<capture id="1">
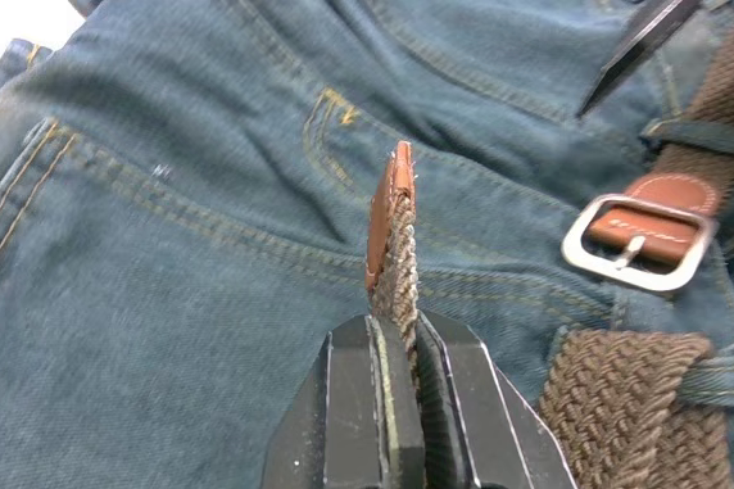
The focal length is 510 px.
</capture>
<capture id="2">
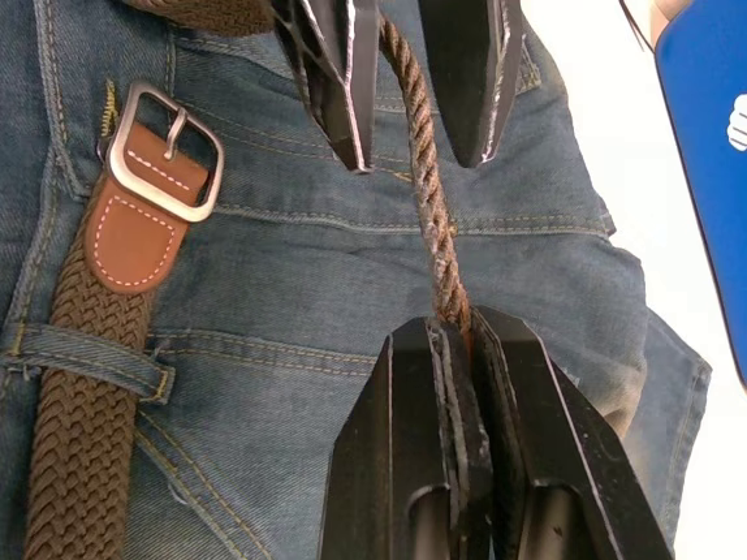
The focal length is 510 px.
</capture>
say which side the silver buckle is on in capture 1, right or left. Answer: right
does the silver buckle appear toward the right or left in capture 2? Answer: left
